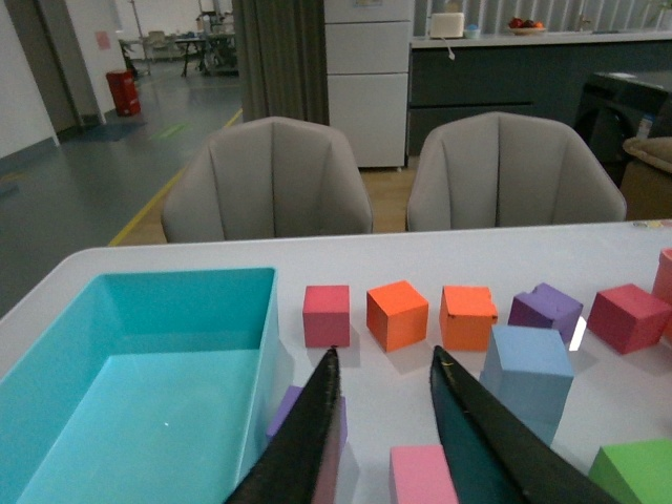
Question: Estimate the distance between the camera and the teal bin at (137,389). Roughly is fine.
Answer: Close to 51 cm.

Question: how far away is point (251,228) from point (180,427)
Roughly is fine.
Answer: I'd say 65 cm.

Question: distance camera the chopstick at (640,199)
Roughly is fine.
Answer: There isn't a chopstick in this view.

